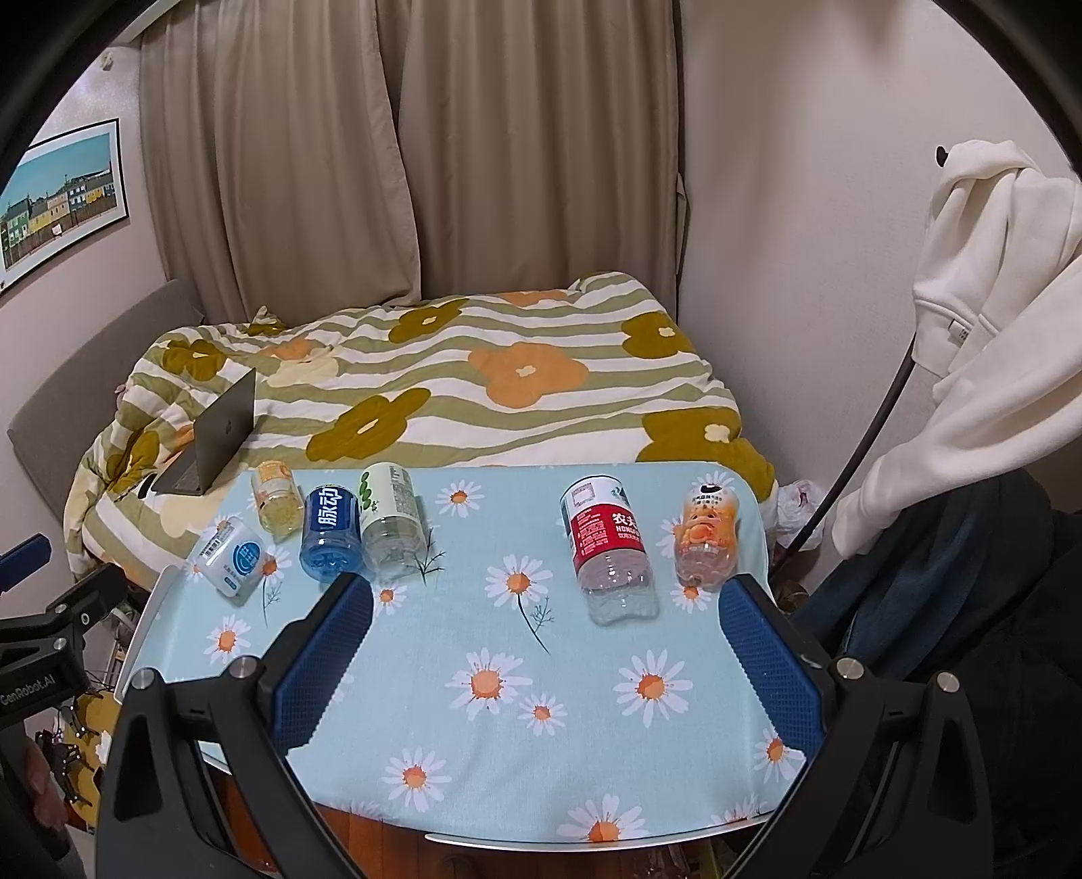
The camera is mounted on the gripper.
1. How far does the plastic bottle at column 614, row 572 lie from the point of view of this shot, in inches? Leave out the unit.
13.2
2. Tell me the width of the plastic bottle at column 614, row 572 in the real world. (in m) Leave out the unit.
0.059
